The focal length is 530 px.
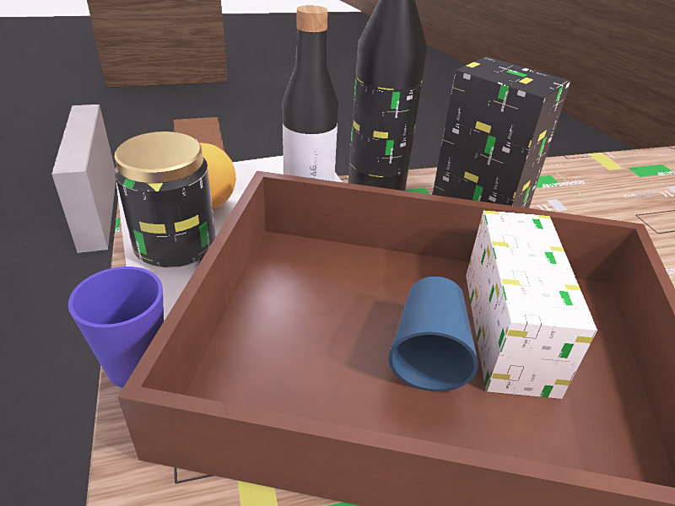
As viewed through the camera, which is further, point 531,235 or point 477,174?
point 477,174

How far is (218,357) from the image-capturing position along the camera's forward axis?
460mm

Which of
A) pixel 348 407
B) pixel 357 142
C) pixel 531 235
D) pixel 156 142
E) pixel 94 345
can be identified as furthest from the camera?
pixel 357 142

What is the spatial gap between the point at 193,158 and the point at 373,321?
23.1 cm

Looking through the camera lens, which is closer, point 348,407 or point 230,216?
point 348,407

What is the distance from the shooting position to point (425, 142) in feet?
9.265

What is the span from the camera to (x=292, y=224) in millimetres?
595

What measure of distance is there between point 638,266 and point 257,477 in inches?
15.52

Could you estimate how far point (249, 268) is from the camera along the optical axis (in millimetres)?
555

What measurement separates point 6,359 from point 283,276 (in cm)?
140.8

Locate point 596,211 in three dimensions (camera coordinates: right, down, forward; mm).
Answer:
(335, -54, 685)

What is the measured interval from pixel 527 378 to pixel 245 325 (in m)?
0.250

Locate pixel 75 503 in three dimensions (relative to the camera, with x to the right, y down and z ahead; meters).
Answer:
(-0.619, 0.591, 1.252)

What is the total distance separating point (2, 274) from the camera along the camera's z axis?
1856 millimetres

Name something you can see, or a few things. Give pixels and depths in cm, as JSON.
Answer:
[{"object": "jar", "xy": [165, 197], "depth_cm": 49.6}, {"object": "box", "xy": [526, 306], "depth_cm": 40.7}, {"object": "cup", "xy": [118, 305], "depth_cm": 44.0}]

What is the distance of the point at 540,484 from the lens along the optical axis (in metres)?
0.314

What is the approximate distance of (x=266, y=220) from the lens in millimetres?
598

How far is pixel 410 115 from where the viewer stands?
606 millimetres
